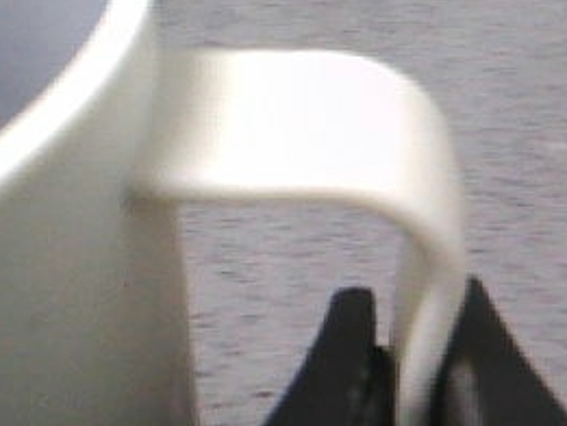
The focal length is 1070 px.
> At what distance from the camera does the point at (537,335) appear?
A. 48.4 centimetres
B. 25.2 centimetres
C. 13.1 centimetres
B
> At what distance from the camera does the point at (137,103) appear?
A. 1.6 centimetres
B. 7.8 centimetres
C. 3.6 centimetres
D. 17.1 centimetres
B
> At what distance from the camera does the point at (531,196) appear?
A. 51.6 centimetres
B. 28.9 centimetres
B
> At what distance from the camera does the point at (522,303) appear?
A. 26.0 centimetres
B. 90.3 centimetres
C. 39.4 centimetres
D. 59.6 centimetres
A
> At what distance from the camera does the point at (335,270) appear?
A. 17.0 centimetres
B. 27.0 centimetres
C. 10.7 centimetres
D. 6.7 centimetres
B
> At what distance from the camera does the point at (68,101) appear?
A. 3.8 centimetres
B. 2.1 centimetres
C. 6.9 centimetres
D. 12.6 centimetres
C
